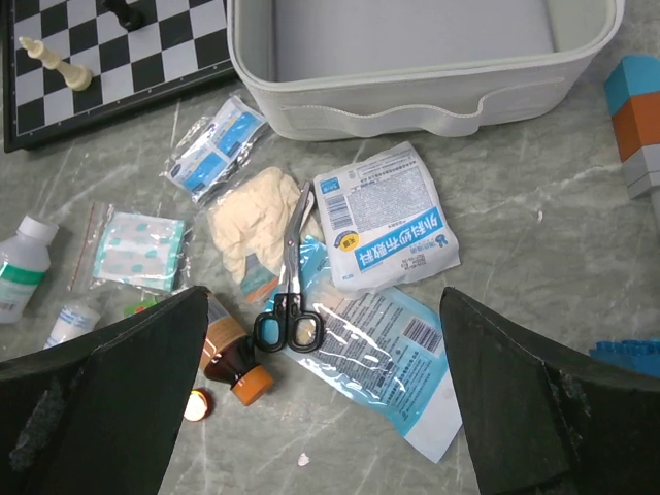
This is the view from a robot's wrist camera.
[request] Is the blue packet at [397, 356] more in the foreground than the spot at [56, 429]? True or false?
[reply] false
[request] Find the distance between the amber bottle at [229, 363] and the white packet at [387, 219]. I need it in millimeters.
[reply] approx. 165 millimeters
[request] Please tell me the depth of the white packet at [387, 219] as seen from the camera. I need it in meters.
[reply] approx. 0.319 meters
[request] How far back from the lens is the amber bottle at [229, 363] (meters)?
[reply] approx. 0.309 meters
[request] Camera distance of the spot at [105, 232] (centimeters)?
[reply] approx. 38.0 centimeters
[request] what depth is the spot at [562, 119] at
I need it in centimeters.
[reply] approx. 32.0 centimeters
